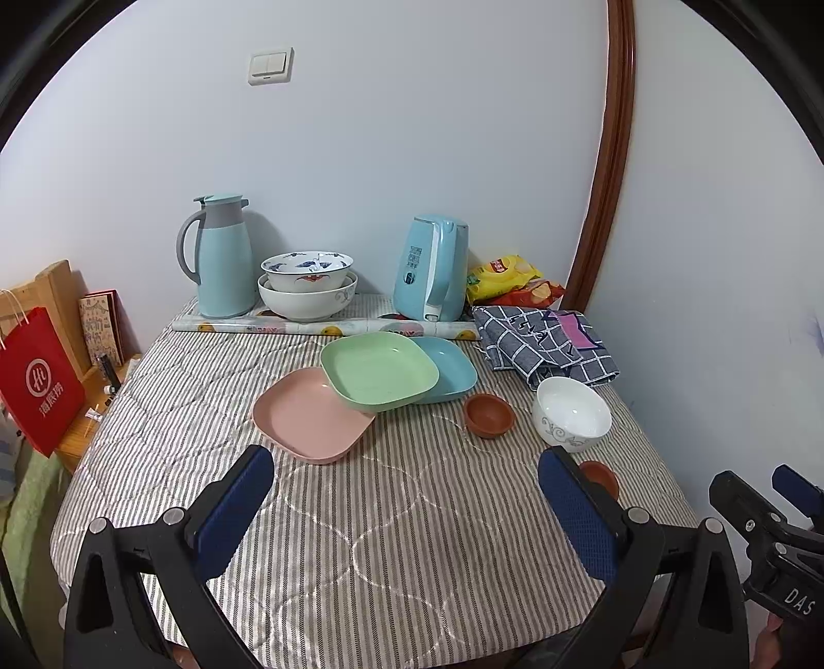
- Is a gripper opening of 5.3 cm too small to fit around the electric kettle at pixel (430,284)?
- yes
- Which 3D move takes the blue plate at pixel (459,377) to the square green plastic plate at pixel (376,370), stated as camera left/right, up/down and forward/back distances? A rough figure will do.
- 12 cm left, 1 cm up and 5 cm back
